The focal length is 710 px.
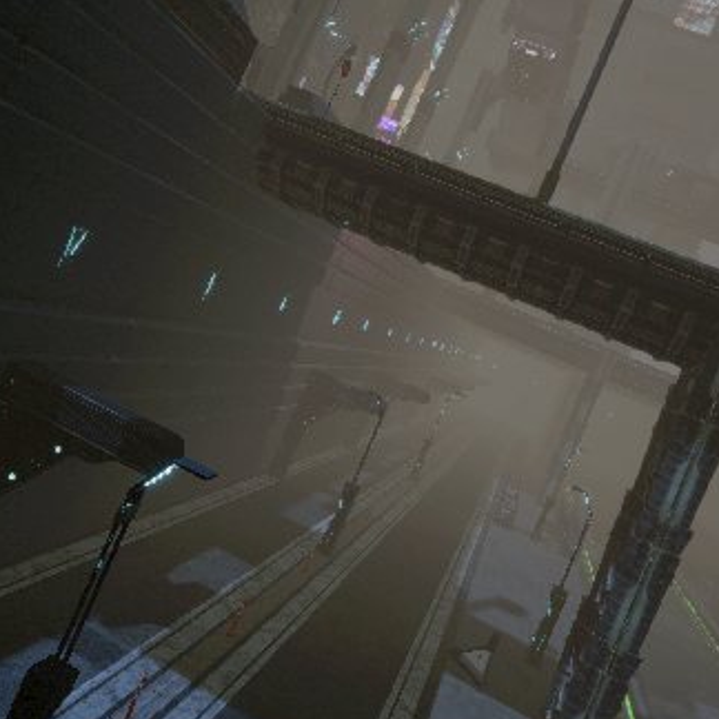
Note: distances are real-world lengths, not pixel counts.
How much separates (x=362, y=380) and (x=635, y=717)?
21.6 metres

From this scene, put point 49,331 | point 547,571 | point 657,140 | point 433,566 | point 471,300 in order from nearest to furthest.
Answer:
point 49,331
point 433,566
point 547,571
point 471,300
point 657,140

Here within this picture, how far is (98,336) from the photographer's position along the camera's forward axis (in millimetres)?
15705

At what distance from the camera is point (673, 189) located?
59.8 metres

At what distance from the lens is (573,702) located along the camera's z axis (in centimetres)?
1655

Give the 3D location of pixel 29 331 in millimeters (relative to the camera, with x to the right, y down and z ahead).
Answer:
(-6084, -589, 13666)

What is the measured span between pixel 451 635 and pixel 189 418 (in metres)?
10.6

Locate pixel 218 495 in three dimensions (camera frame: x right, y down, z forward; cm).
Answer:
(-493, 472, 2647)

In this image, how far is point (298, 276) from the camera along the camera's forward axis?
2483 cm

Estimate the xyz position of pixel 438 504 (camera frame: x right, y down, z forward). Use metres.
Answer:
(4.35, 7.58, 38.91)

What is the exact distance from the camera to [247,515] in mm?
25756

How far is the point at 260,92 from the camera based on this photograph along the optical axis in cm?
2615

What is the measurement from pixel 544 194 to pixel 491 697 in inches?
547

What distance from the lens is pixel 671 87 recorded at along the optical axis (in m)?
71.4

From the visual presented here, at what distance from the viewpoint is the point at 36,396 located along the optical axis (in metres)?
13.4

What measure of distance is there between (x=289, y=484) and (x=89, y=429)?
1870 cm

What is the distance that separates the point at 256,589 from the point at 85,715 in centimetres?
755

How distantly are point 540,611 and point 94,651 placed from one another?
19.0 m

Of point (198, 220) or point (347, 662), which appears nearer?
point (198, 220)

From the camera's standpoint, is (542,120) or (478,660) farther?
(542,120)

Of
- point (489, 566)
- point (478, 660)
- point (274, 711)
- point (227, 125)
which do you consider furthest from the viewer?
point (489, 566)

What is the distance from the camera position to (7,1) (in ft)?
32.5

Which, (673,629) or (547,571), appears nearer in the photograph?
(547,571)
